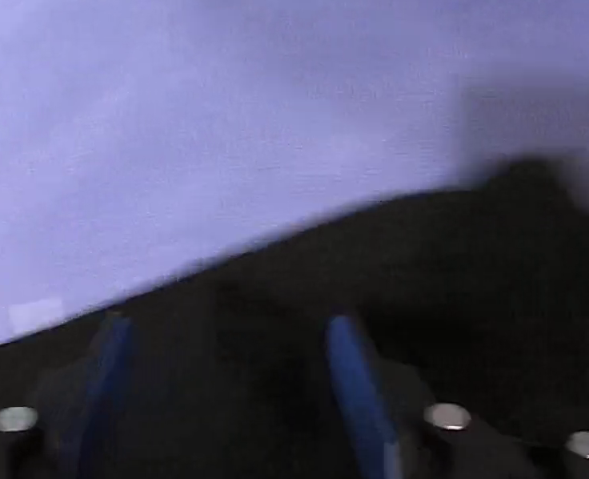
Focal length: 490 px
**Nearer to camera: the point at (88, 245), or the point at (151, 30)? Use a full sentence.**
Between the point at (88, 245) and the point at (151, 30), the lens is nearest to the point at (88, 245).

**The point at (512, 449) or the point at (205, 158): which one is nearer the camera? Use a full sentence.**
Between the point at (205, 158) and the point at (512, 449), the nearer to the camera turns out to be the point at (512, 449).

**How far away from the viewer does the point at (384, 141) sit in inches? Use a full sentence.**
The camera depth at the point at (384, 141) is 7 inches.

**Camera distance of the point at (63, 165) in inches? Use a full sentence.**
The point at (63, 165) sits 9 inches from the camera.

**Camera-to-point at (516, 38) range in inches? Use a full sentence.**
The range from the camera to the point at (516, 38) is 7 inches.

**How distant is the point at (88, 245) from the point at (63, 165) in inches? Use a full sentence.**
The vector from the point at (63, 165) to the point at (88, 245) has a length of 2 inches.

